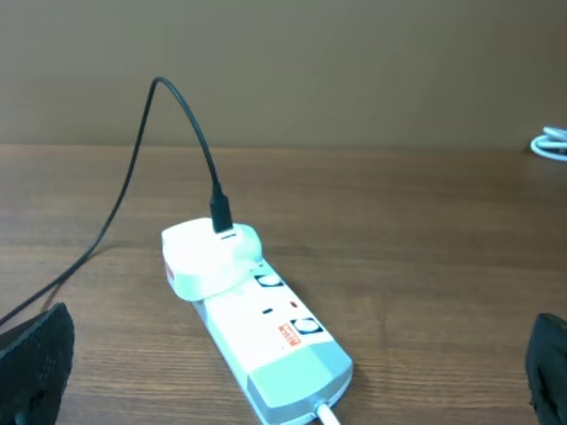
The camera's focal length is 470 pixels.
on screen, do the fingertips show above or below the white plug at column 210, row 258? below
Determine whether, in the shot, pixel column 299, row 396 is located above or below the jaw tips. below
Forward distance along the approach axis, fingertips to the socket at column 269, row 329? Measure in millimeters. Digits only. 165
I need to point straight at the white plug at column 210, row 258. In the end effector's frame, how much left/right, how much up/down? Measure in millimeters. left 65, then down 128
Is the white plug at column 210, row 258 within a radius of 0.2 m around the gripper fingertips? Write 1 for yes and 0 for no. 0
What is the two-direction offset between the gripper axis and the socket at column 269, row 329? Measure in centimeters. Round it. left 2, then down 16
